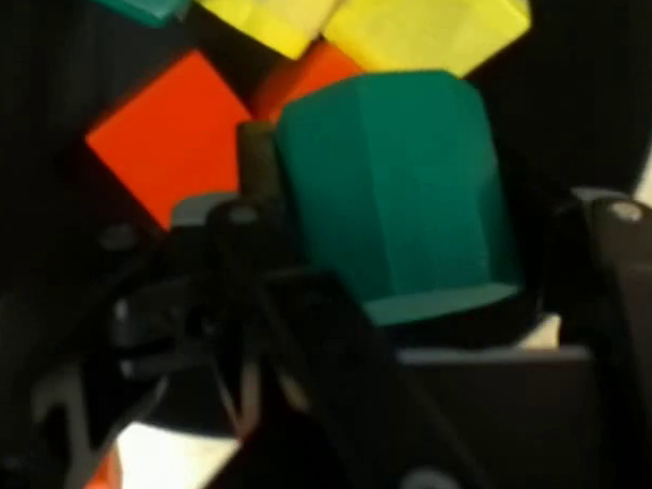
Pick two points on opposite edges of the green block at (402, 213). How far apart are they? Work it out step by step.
Actual size ≈ 4.6 cm
Endpoints: (368, 74), (428, 319)
Apparent size = √((428 − 368)² + (319 − 74)²) = 252 px
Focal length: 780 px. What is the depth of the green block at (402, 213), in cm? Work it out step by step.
Depth = focal length × actual size / apparent size = 780 × 4.6 / 252 = 14.2 cm
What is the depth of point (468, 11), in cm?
18.0
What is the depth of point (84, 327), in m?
0.098
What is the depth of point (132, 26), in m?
0.218
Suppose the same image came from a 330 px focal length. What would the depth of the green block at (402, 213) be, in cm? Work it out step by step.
Depth = focal length × actual size / apparent size = 330 × 4.6 / 252 = 6.0 cm
